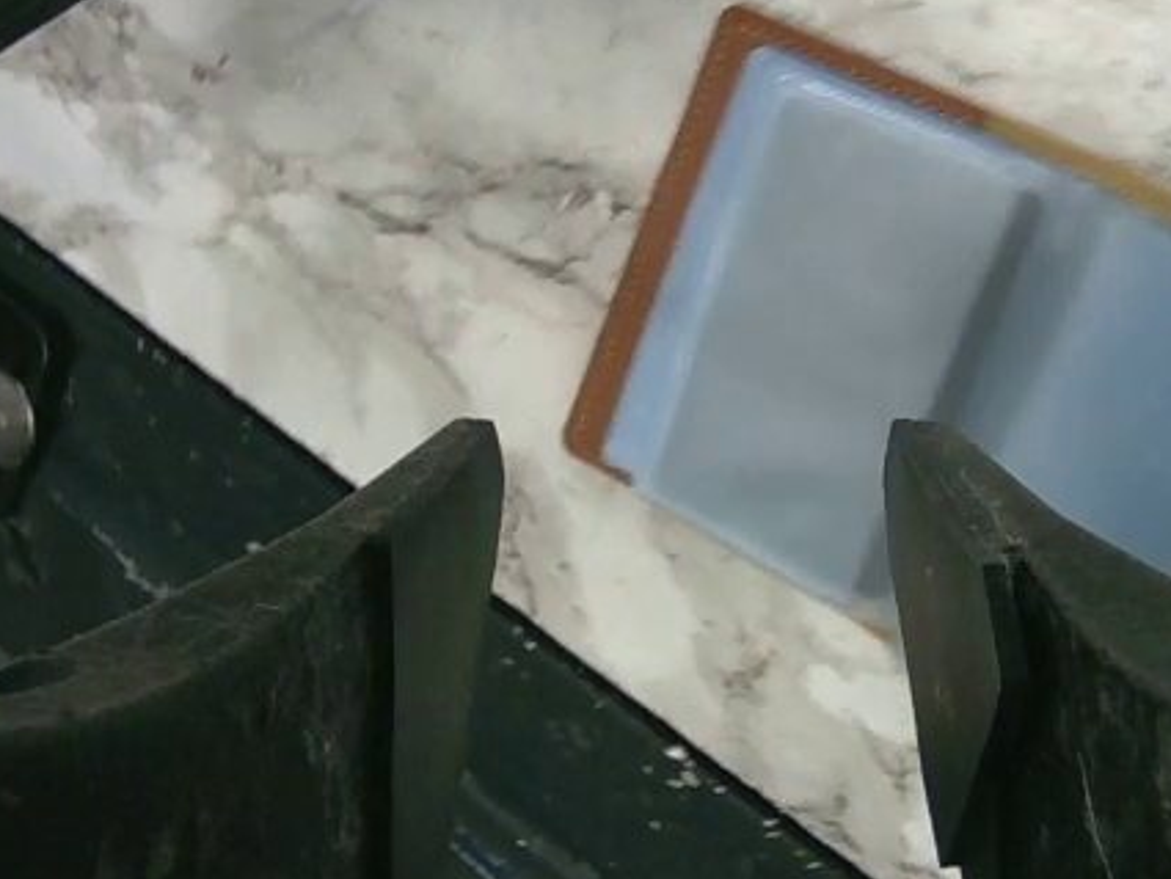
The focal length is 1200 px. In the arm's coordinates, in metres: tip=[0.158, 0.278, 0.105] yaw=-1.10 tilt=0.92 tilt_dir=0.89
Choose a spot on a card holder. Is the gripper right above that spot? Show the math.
Card holder: at (899, 263)
Going straight down, the gripper lands at: (914, 371)
Gap right in the image ≈ -0.002 m
Gap up in the image ≈ 0.020 m
Image right, in the arm's axes = (cos(yaw), sin(yaw)) = (cos(-1.10), sin(-1.10)) = (0.454, -0.891)
Image up, in the arm's axes = (-sin(yaw), cos(yaw)) = (0.891, 0.454)
Move = gap right × image right + gap up × image up = -0.002 × (0.454, -0.891) + 0.020 × (0.891, 0.454) = (0.017, 0.011) m
New position = tip + move = (0.158, 0.278) + (0.017, 0.011) = (0.175, 0.289) m
Length of the move = √(0.017² + 0.011²) = 0.02025 m
Lined up (within 0.02 m)? 0.02025 ≥ 0.02, so no
